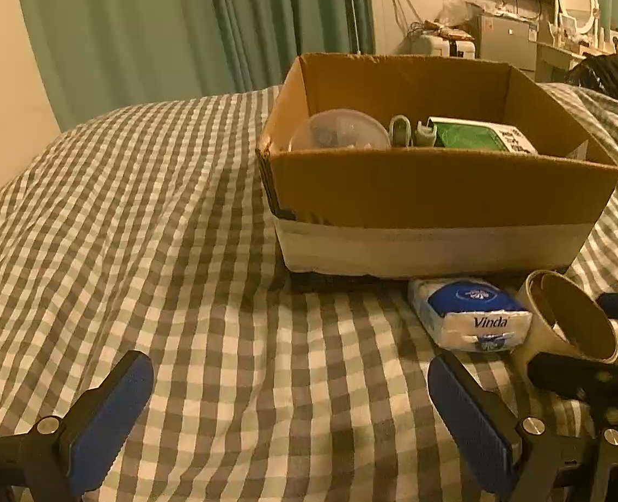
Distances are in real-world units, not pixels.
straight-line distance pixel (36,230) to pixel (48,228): 1.3 cm
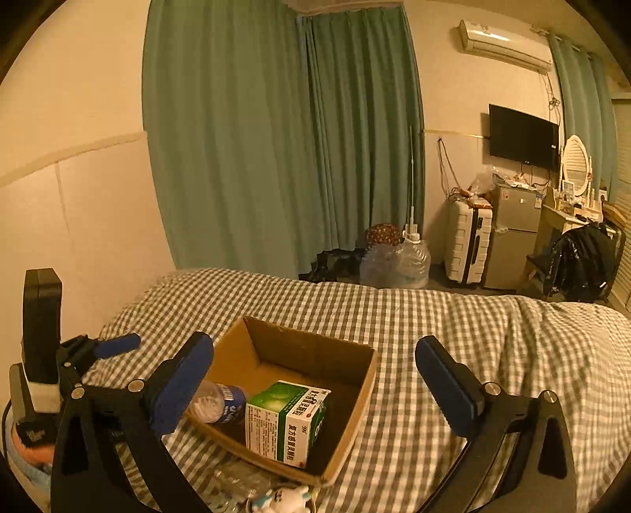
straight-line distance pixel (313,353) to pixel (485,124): 213.6 cm
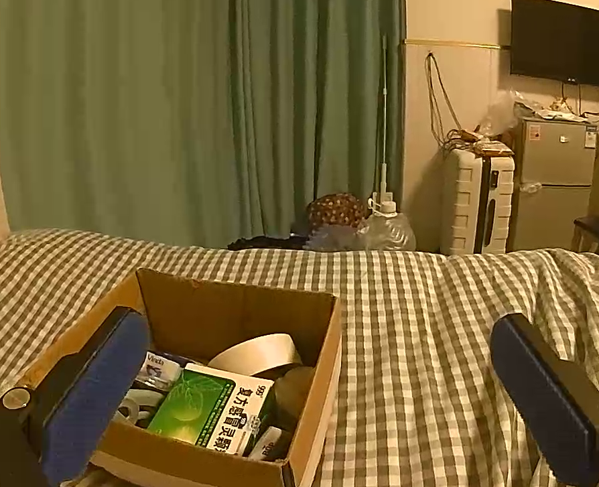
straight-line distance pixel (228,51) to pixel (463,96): 130.2 cm
